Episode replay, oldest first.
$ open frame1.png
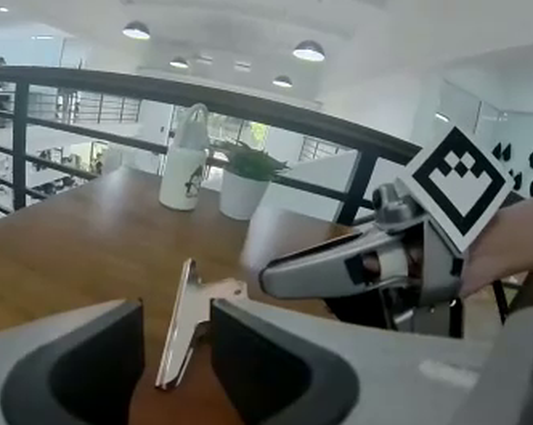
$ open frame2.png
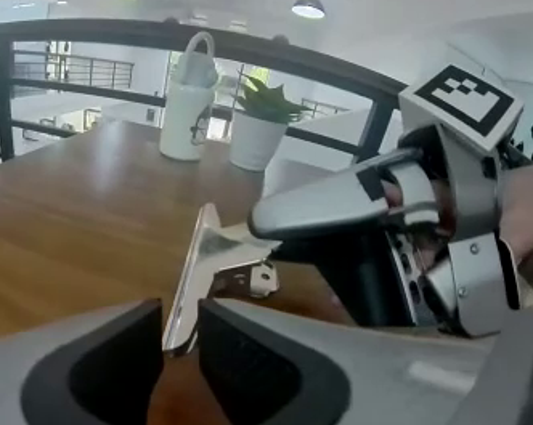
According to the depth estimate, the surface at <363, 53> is 158.6 inches from the camera.
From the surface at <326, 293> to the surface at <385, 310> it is 3.3 inches.
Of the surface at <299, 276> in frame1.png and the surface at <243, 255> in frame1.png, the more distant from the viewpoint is the surface at <243, 255> in frame1.png.
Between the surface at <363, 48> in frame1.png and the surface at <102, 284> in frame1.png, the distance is 209.1 inches.
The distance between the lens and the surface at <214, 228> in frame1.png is 17.9 inches.
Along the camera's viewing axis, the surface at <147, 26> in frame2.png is 19.8 inches out.
